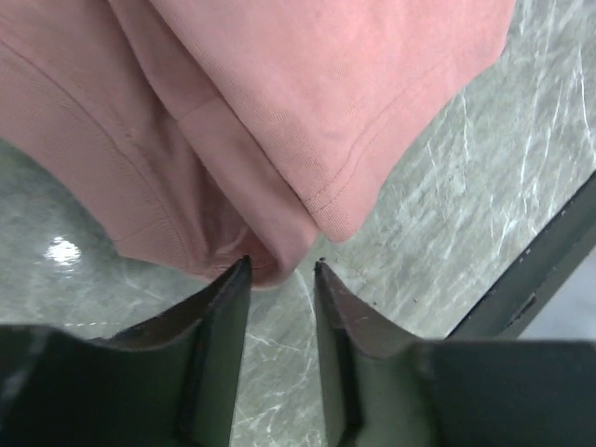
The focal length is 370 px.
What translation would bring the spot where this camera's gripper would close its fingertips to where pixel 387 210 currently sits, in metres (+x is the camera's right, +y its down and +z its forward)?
(0.060, -0.027, 0.067)

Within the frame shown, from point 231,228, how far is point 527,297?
0.353 m

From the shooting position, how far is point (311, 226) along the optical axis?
0.143 metres

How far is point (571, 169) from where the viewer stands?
0.320 metres

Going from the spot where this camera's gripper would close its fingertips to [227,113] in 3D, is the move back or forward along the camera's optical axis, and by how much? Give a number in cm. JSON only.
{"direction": "back", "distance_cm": 3.0}

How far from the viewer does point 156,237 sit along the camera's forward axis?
138 mm

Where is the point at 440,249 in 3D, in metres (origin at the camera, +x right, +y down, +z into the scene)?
(0.104, 0.017, 0.261)

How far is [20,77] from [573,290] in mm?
563

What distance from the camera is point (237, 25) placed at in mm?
107

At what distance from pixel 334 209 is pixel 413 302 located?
0.162 metres

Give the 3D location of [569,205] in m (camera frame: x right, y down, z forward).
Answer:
(0.263, -0.020, 0.347)

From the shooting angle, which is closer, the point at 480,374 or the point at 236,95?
the point at 480,374

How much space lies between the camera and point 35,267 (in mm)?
130

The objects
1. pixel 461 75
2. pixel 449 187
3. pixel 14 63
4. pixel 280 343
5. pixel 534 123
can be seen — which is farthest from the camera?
pixel 534 123

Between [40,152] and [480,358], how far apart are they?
0.130 metres

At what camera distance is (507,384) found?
0.031 metres

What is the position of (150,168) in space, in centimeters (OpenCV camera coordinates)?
(-5.1, -2.0, 12.8)

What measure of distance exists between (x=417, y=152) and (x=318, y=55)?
106 millimetres

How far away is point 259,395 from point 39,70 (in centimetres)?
19.8

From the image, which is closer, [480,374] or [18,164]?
[480,374]

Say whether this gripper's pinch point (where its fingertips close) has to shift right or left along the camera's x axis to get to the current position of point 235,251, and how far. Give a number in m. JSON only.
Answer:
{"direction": "left", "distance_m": 0.020}

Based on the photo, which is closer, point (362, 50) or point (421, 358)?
point (421, 358)

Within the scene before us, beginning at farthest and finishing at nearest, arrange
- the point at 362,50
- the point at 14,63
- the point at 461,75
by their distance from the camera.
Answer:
1. the point at 461,75
2. the point at 362,50
3. the point at 14,63

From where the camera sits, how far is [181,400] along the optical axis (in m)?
0.067

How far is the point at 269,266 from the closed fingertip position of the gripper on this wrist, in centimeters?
0.6

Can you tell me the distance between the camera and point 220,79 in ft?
0.361

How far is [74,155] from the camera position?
117mm
